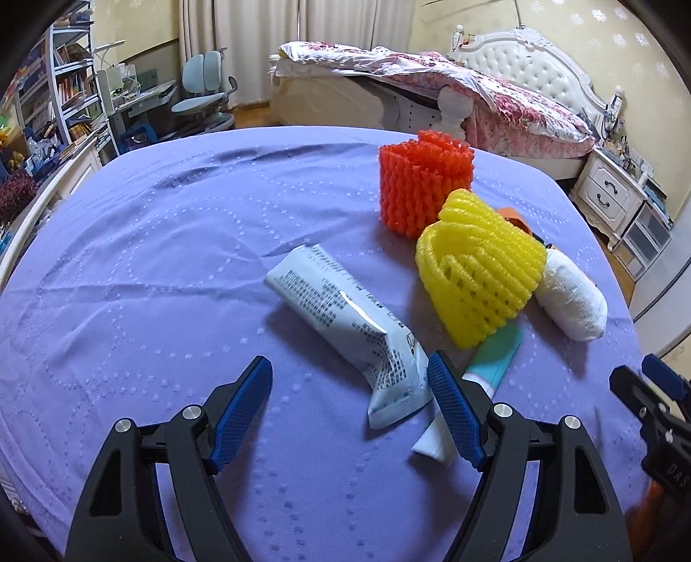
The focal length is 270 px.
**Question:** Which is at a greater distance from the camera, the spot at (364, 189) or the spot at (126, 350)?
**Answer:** It would be the spot at (364, 189).

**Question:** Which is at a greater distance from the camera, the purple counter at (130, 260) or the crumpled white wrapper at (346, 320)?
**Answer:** It would be the purple counter.

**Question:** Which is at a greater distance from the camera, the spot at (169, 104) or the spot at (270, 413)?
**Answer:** It would be the spot at (169, 104).

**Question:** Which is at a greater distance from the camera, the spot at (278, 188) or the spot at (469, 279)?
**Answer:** It would be the spot at (278, 188).

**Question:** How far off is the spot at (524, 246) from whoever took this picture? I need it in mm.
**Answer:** Maybe 107 millimeters.

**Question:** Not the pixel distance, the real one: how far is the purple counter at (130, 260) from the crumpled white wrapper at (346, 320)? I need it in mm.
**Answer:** That's roughly 178 millimeters.

